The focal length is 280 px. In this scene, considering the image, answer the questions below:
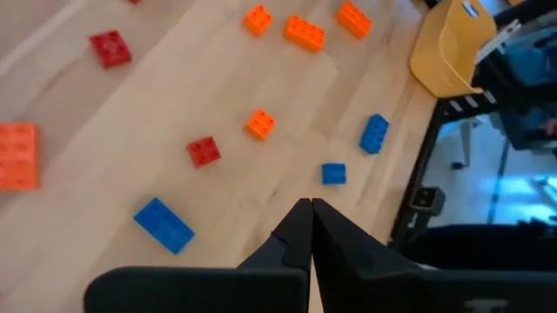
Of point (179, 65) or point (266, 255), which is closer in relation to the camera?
point (266, 255)

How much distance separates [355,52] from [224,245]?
1.304ft

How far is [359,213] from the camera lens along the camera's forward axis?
18.71 inches

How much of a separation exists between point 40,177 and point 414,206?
0.535 meters

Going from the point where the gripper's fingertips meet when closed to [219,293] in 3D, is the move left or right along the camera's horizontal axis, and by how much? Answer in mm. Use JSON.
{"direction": "left", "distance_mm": 18}

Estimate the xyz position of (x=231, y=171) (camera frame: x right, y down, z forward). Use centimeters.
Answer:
(-6.6, 1.6, 37.9)

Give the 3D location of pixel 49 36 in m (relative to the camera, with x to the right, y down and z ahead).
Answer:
(-0.250, -0.134, 0.300)

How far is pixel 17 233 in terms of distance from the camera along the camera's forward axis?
0.894 feet

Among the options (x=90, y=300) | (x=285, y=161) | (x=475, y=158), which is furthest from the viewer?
(x=475, y=158)

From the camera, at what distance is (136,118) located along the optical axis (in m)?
0.331

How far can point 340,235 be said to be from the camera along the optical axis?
7.2cm

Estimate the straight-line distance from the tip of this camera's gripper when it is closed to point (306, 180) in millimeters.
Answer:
325

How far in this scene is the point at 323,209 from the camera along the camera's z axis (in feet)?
0.301

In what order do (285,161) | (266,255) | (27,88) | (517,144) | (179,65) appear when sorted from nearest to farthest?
1. (266,255)
2. (27,88)
3. (179,65)
4. (285,161)
5. (517,144)

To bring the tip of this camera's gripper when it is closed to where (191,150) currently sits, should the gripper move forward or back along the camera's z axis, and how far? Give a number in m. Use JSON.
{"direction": "forward", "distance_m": 0.235}

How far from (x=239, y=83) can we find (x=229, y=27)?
0.082m

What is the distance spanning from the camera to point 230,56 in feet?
1.297

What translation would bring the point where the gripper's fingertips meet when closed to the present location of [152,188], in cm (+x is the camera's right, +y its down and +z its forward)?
(-16.2, 1.4, 22.3)

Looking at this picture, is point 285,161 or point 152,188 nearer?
point 152,188

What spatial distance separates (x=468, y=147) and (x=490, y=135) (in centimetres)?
38.6

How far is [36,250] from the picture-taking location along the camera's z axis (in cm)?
27.7

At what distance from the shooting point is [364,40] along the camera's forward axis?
52.3cm

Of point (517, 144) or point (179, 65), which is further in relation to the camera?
point (517, 144)

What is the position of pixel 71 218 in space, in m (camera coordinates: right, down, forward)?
(-0.220, 0.062, 0.293)

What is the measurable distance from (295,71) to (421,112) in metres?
0.304

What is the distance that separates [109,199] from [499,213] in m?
2.943

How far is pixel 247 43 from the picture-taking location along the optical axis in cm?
41.0
